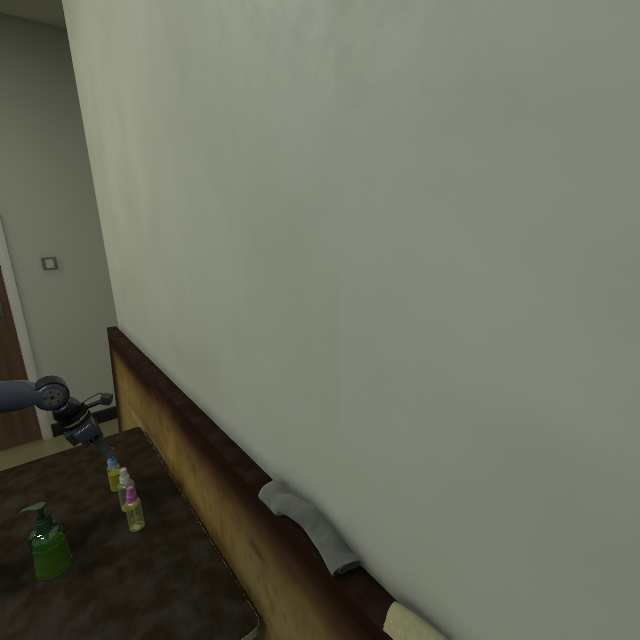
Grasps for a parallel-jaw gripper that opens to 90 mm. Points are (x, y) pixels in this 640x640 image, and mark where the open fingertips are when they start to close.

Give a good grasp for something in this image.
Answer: [[32, 527], [56, 512]]

